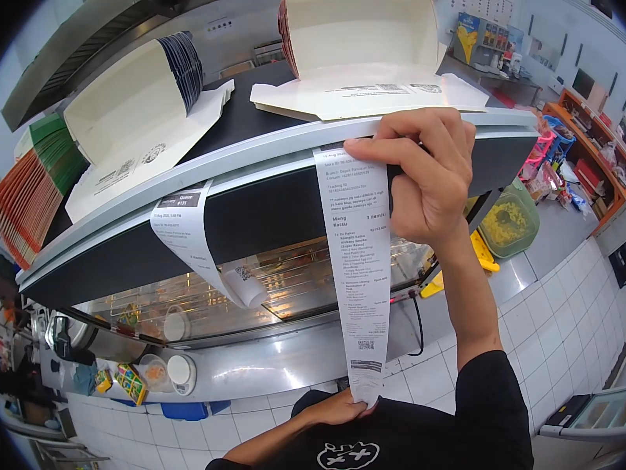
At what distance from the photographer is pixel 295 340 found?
69.4cm

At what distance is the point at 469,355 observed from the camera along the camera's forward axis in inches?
11.16

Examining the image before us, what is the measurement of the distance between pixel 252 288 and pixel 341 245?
0.117m

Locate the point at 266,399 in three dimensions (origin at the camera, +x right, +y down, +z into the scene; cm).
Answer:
(-32.9, 111.7, 134.0)

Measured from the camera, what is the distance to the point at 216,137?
22.6cm

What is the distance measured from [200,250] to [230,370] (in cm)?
69.1

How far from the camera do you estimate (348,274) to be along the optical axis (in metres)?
0.222

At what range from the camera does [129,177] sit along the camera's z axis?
0.214 meters

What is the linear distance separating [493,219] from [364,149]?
3.064 ft

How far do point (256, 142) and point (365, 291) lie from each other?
0.170 meters

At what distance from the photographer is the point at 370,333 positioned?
0.263m

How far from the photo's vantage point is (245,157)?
17.6cm

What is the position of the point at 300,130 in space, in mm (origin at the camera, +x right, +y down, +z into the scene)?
(-10, -80, 172)

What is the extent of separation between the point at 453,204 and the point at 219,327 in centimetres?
77.1

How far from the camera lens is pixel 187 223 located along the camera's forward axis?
0.172 metres

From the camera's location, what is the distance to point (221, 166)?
0.175m

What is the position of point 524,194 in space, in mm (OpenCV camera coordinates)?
(925, -188, 737)
